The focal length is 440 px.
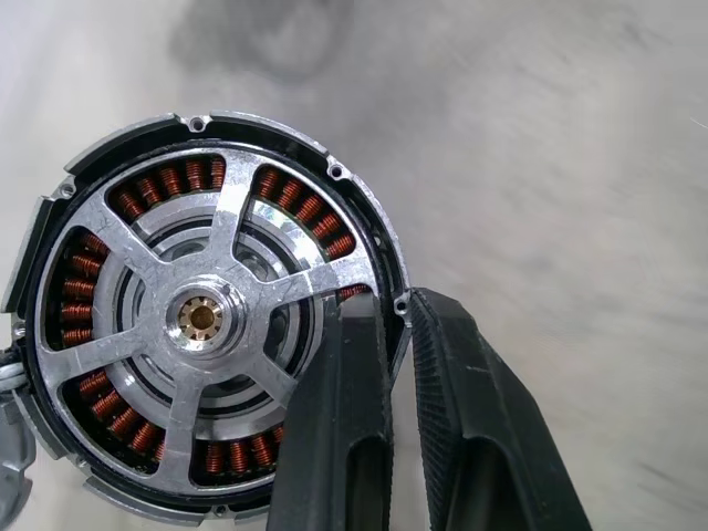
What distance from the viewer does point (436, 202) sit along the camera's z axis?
0.14 m

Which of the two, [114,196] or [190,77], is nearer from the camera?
[114,196]

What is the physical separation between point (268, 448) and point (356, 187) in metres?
0.06

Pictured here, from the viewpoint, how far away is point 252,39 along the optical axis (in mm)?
194

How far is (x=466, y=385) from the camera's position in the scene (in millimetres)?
65

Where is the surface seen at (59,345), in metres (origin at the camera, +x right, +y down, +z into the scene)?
(-0.067, 0.018, 0.099)

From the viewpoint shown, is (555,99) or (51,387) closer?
(51,387)

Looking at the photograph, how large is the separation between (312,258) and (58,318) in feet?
0.20

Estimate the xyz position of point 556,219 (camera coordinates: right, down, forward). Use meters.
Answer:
(0.059, -0.014, 0.127)

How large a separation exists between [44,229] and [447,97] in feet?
0.40

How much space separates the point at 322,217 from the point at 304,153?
0.59 inches

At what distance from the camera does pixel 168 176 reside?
99mm

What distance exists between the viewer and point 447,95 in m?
0.14

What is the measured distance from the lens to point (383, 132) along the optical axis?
0.15 metres

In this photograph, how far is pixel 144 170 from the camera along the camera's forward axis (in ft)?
0.32

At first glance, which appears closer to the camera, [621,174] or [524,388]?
[524,388]

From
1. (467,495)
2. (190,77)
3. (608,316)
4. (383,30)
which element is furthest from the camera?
(190,77)

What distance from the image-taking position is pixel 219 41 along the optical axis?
0.20 metres

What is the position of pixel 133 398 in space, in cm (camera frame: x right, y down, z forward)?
(-4.9, 2.9, 9.7)

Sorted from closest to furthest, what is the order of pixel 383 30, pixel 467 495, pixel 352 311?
pixel 467 495 → pixel 352 311 → pixel 383 30

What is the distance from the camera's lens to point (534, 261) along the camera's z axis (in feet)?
0.42

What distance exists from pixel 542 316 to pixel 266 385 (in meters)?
0.08
